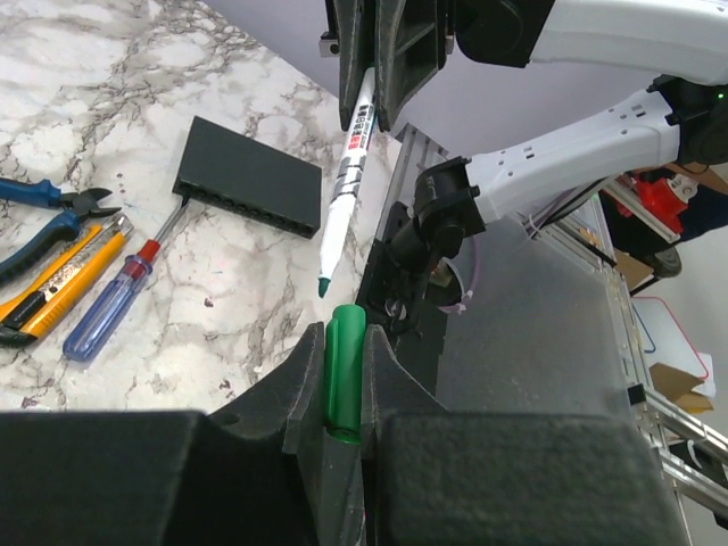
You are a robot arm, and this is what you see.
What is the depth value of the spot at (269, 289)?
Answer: Estimated at 45.8 centimetres.
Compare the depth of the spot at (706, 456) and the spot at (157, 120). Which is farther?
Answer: My answer is the spot at (706, 456).
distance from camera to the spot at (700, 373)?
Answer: It's about 125.8 centimetres away.
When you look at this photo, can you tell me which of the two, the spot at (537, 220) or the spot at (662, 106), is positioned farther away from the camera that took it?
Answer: The farther one is the spot at (537, 220).
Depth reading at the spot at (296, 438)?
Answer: 6.2 centimetres, roughly.
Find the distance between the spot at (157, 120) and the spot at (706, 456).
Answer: roughly 94.6 centimetres
